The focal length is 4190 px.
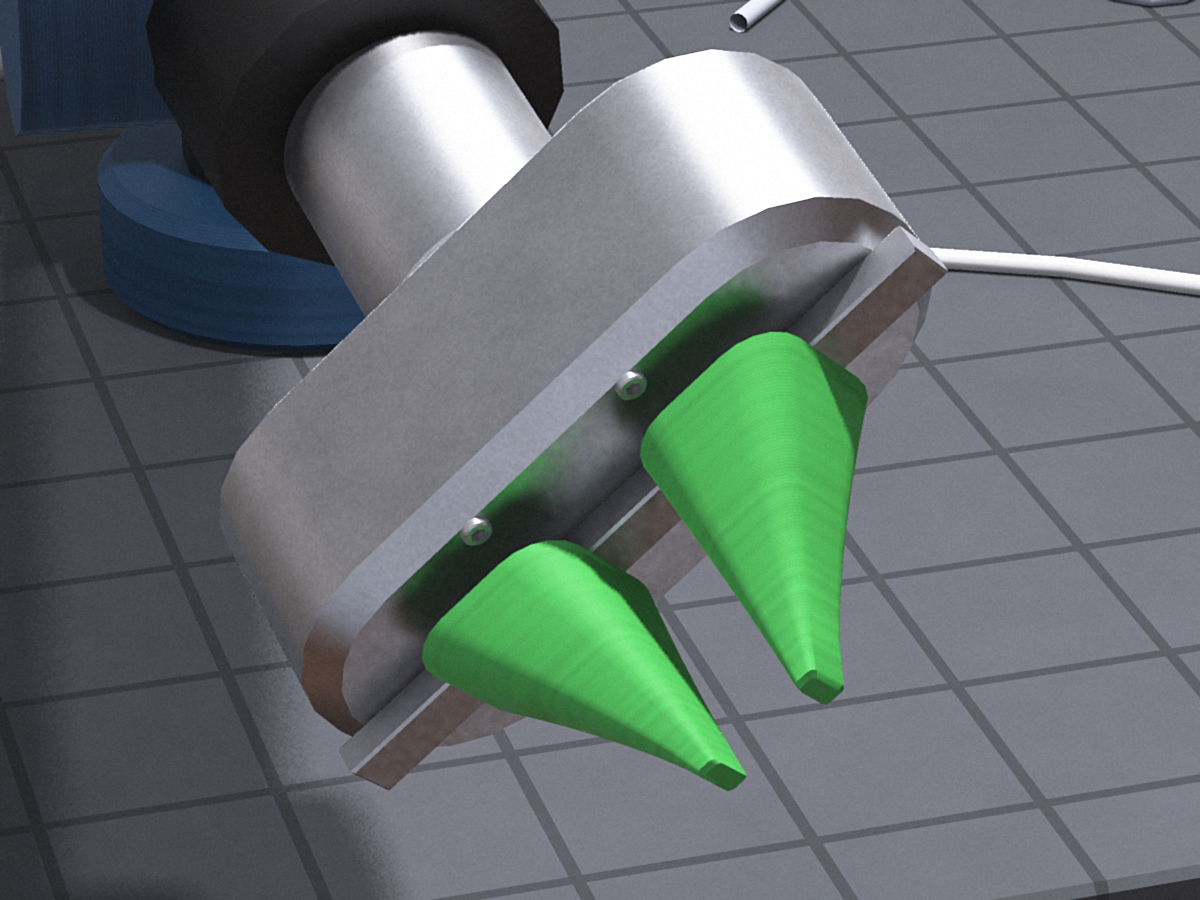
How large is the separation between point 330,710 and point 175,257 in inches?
17.43

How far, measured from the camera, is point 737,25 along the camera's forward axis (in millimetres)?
1315

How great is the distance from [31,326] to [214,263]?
5.9 cm

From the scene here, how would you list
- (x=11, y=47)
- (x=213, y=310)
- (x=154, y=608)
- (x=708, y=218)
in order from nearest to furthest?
(x=708, y=218), (x=11, y=47), (x=154, y=608), (x=213, y=310)

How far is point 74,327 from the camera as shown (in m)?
1.12

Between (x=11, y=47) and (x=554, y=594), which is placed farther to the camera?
(x=11, y=47)

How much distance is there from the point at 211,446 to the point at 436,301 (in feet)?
1.31

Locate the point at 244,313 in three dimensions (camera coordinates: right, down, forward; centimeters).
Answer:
(-9.3, -3.6, 110.0)

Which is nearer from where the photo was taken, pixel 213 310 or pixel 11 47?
pixel 11 47

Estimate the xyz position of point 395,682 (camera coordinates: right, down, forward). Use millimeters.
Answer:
(-33, 37, 672)

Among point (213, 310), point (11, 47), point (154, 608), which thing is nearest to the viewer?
point (11, 47)

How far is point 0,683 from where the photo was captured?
0.95m

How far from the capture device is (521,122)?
70.2 cm

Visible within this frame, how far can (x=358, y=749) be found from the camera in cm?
67.4

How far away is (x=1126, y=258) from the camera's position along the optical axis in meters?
1.16

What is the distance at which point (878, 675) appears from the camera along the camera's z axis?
959mm

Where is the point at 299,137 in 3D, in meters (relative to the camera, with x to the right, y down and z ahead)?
(-0.051, -0.053, 0.712)

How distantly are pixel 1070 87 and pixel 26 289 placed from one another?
33.2 centimetres

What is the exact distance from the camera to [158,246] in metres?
1.10

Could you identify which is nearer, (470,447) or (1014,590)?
(470,447)

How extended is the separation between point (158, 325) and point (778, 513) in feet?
1.67

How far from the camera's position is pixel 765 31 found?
131.2 cm

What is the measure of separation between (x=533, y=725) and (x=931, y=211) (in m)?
0.30
